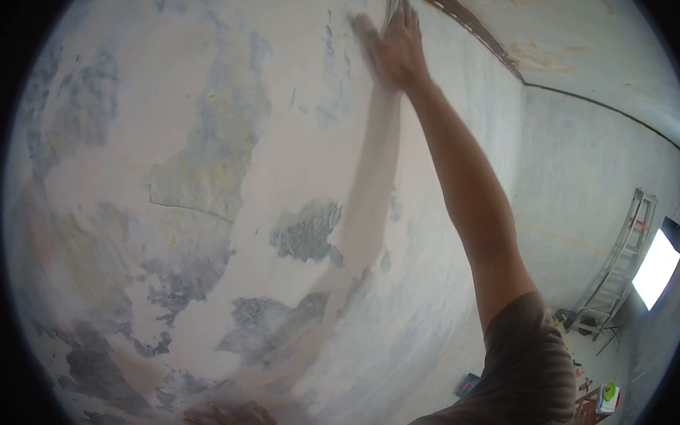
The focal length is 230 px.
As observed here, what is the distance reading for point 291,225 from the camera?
0.789ft

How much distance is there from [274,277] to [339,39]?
0.278m

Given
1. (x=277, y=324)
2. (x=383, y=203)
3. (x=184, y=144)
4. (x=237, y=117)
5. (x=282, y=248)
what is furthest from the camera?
(x=383, y=203)

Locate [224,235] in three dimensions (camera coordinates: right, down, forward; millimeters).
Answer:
(-106, 21, 190)

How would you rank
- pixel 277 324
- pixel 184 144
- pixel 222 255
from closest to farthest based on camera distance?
pixel 184 144 → pixel 222 255 → pixel 277 324

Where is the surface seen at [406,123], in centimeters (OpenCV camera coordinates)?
(10.4, -14.0, 32.9)

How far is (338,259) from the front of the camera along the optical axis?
308 mm

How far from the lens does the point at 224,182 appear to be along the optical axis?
178 mm

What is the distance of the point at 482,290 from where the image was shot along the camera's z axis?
23.0 centimetres

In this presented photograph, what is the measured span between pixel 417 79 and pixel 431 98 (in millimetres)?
31

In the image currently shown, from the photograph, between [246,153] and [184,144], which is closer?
[184,144]

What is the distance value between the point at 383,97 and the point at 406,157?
0.111 m

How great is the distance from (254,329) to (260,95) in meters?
0.256

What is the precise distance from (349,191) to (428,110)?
146 mm

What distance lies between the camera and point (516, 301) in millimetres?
180

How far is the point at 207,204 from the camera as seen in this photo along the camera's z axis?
0.173m

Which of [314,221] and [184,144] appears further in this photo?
[314,221]

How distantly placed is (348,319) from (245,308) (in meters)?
0.207

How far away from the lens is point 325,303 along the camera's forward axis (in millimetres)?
315

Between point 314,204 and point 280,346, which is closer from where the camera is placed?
point 314,204

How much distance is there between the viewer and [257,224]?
211 mm

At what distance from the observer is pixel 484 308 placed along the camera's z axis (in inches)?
8.65

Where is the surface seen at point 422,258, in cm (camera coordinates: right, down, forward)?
(19.8, 11.1, 51.9)
